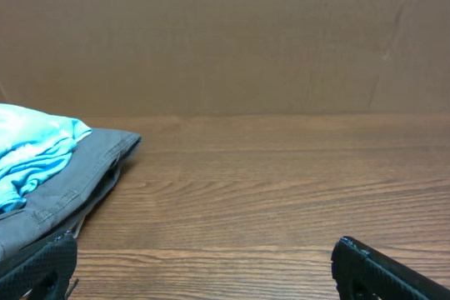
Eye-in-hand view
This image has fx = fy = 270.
[INFO] the light blue garment at column 7, row 146 left-right relation to gripper: Left.
[INFO] gripper approach offset of the grey garment at column 67, row 195: 16.7 cm.
[INFO] the light blue garment at column 7, row 146 depth along approach from the fingertips: 20.8 cm.
[INFO] the grey garment at column 67, row 195 sideways correction: Left: 14.9 cm.
